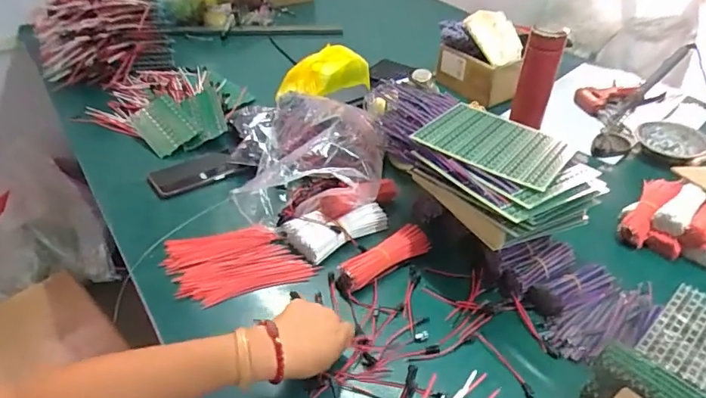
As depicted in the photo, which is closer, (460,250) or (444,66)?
(460,250)

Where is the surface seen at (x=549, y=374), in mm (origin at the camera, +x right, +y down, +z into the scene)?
(232, 207, 578)

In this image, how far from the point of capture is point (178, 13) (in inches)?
54.57

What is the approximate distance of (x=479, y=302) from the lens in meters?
0.663

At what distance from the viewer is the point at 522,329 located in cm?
62.9

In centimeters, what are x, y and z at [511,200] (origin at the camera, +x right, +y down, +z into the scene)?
(19.5, 0.2, 60.5)

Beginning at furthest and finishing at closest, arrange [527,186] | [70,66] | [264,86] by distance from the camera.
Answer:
[264,86]
[70,66]
[527,186]

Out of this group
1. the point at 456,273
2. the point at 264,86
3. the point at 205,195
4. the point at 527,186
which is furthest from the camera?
the point at 264,86

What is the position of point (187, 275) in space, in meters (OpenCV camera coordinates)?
(-0.225, 0.104, 0.667)

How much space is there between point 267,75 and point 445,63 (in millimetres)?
489

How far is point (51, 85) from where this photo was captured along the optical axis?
40.63 inches

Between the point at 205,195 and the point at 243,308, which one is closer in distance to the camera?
the point at 243,308

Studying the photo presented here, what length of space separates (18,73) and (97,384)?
1245mm

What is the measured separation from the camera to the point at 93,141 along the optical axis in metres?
0.948

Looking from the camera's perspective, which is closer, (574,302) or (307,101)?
(574,302)

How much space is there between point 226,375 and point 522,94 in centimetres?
76.7

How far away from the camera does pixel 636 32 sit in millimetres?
1976

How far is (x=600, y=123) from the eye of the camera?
1.012 m

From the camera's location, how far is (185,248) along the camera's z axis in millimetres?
704

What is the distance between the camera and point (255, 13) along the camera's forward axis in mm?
1458

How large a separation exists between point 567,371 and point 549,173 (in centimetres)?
24.2

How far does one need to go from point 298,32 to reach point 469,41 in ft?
1.758

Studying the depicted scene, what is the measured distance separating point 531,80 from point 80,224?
123.9 cm
